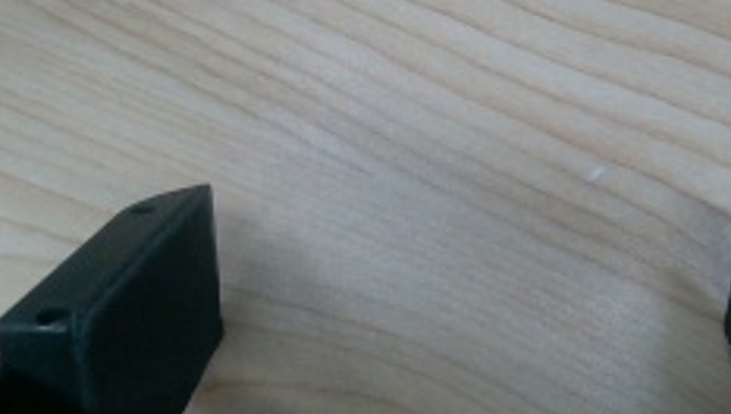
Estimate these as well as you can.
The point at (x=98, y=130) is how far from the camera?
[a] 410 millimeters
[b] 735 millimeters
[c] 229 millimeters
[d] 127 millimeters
[d]
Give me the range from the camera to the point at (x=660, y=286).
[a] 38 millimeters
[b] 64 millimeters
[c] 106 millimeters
[c]
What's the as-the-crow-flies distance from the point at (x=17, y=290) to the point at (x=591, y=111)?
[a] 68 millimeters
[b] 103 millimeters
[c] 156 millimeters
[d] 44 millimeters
[b]
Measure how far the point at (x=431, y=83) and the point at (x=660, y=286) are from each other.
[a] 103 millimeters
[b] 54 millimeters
[b]
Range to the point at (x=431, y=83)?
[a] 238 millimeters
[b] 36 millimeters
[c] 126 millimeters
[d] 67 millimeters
[c]
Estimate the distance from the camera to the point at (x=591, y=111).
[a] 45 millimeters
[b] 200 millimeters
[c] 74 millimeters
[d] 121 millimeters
[d]
